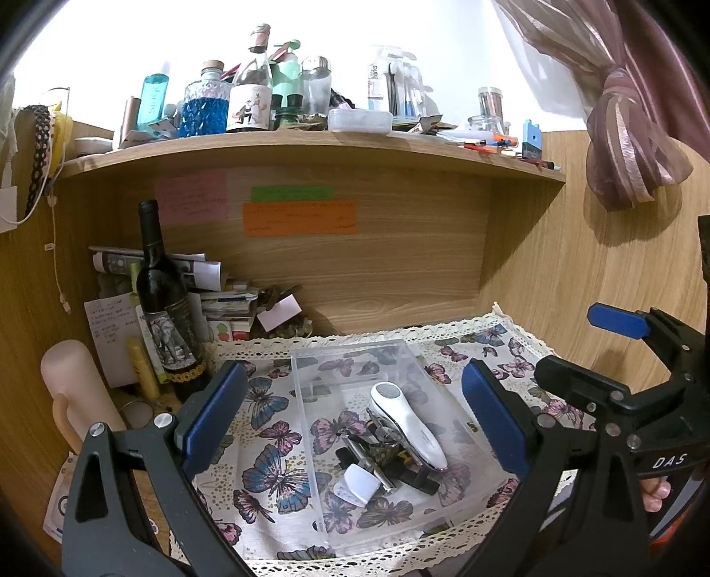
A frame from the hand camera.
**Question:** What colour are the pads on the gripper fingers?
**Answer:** The gripper pads are dark blue.

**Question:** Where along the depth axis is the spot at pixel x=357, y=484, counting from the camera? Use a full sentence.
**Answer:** From the look of it, the spot at pixel x=357, y=484 is 21.3 cm from the camera.

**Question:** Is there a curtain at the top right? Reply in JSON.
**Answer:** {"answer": "yes"}

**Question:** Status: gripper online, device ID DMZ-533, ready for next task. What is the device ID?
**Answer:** DMZ-533

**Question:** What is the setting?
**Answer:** It is a cluttered wooden nook with a cloth-covered surface and a curved shelf above.

